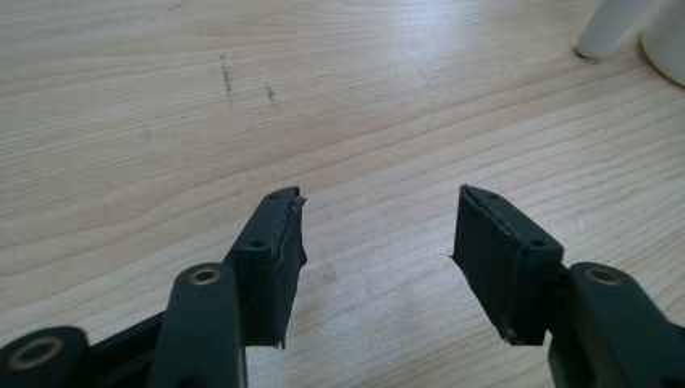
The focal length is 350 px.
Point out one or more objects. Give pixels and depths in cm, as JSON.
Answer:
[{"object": "mug", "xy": [666, 37], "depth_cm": 18.7}]

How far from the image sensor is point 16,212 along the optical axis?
0.488ft

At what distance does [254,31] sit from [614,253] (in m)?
0.214

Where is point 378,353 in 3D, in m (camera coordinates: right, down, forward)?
(0.013, 0.057, 0.126)

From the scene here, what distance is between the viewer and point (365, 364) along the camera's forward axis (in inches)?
4.90

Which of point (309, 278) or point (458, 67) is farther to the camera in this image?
point (458, 67)

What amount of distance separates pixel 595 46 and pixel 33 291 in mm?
291

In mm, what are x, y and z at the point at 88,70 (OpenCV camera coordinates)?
(-138, -67, 188)

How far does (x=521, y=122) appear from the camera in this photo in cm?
17.9

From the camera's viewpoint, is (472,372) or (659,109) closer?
(472,372)

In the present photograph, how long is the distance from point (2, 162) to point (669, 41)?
0.338 meters

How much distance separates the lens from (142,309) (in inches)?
5.18

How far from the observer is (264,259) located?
7.1 centimetres

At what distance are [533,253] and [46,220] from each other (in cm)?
18.1

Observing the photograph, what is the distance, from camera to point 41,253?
14.1 centimetres

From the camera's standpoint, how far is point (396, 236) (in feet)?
0.484

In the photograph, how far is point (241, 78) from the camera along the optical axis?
0.188 m

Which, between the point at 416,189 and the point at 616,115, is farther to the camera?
the point at 616,115
